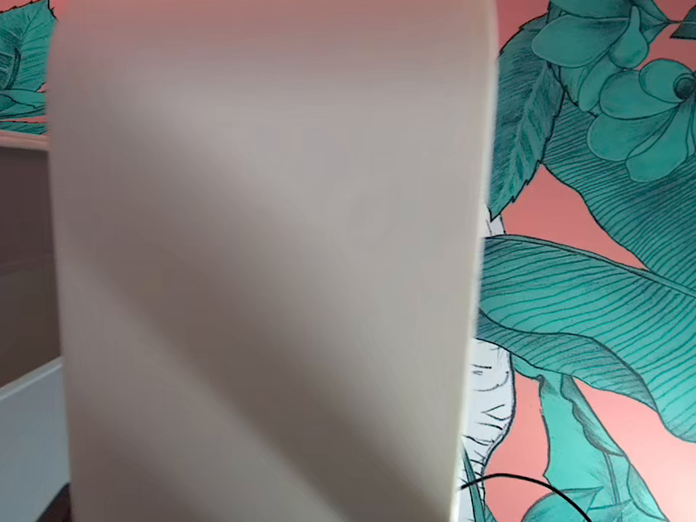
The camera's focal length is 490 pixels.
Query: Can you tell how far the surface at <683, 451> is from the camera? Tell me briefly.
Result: 71.0 cm, roughly.
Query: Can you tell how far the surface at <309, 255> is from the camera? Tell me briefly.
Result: 6.7 cm, roughly.
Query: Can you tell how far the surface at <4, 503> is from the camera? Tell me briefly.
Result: 12.3 cm, roughly.
